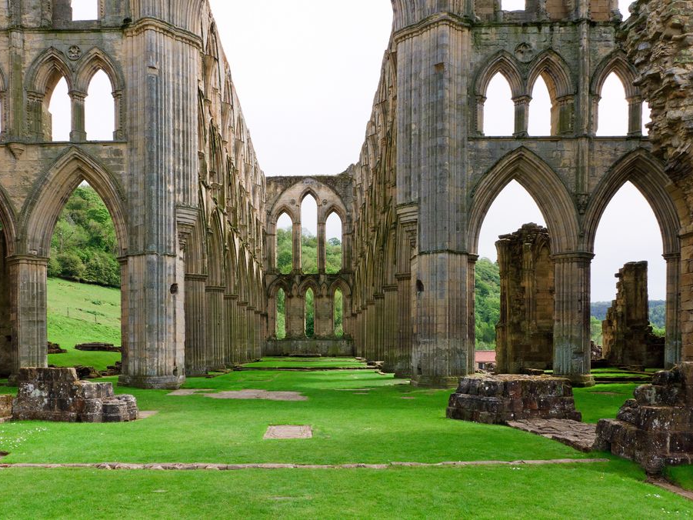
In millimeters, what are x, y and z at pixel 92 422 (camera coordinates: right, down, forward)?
(-4123, 2643, 10692)

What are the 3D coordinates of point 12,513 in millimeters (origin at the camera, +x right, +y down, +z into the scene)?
(-2683, 2038, 5256)

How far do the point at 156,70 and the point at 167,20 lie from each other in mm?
1471

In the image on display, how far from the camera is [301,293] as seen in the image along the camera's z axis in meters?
47.3

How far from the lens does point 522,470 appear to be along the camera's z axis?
7.06 m

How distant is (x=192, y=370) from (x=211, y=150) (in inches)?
317

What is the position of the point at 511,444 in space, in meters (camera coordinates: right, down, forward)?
(2.10, 2.35, 8.68)

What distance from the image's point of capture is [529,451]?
8.23m

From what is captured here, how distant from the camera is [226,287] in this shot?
28.4 m

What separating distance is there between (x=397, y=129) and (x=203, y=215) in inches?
278

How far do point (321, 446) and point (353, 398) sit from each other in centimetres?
653

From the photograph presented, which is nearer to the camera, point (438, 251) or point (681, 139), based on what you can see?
point (681, 139)

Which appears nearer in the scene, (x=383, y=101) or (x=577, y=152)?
(x=577, y=152)

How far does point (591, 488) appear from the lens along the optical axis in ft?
20.8

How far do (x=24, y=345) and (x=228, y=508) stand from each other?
15251mm

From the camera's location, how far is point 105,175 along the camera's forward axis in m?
18.6

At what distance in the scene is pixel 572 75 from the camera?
766 inches

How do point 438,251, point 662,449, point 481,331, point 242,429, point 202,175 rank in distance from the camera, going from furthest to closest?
point 481,331 > point 202,175 > point 438,251 > point 242,429 > point 662,449

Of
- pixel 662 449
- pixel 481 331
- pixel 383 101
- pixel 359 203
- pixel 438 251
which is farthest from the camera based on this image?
pixel 481 331

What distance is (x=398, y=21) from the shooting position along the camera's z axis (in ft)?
64.1

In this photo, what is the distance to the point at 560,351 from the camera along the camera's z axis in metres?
19.4

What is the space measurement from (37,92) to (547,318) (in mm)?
20661

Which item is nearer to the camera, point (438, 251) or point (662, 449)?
point (662, 449)
